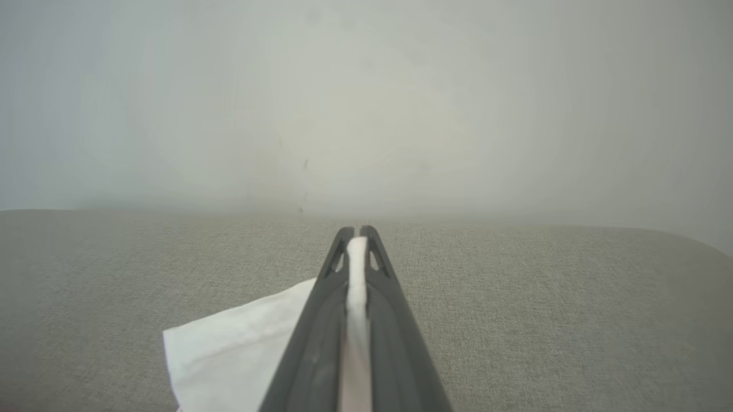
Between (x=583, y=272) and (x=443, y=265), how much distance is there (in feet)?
0.370

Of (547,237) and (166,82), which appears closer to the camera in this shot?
(547,237)

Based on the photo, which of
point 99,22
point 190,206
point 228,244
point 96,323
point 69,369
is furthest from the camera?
point 190,206

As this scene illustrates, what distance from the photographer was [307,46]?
345 millimetres

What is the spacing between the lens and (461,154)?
15.68 inches

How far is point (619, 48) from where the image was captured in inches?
11.83

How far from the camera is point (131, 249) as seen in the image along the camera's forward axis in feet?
1.038

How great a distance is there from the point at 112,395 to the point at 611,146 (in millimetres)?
575

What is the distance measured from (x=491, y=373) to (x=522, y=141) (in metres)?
0.324

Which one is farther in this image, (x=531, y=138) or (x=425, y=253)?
(x=531, y=138)

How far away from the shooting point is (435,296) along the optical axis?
218mm

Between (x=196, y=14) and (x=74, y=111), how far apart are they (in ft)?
0.982

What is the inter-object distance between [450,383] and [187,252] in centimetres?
28.8

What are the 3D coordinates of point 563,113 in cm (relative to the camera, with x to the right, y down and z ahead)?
(24.9, -14.5, 34.9)

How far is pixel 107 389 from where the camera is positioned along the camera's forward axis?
0.181 m

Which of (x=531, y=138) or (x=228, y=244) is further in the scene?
(x=531, y=138)

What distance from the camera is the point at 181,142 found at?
0.449 metres

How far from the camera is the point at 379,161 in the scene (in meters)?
0.423

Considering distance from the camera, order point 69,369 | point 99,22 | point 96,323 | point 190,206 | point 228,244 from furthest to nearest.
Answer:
1. point 190,206
2. point 99,22
3. point 228,244
4. point 96,323
5. point 69,369

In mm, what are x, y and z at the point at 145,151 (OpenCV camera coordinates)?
(-381, -130, 469)

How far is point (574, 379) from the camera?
0.160 m

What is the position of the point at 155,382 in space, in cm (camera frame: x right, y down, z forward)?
(-14.4, 10.5, 18.3)

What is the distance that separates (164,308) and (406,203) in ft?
1.131
